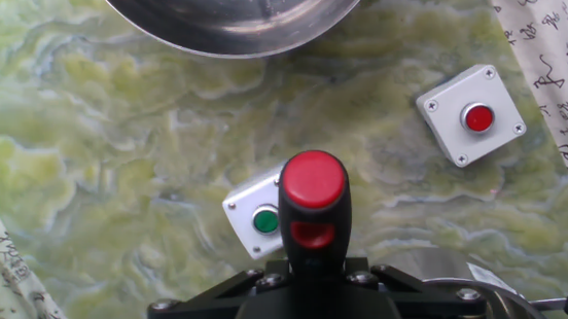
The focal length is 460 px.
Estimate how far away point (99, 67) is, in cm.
52.0
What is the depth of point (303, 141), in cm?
53.0
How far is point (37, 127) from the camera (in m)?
0.530
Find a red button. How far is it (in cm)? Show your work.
Position in the image: (478, 120)
Opposite edges: (465, 118), (493, 118)
Span in pixels = 493 − 465 = 28 px
True span ≈ 2.5 cm
Depth = focal length × true span / span in pixels = 460 × 2.5 / 28 = 41.1 cm
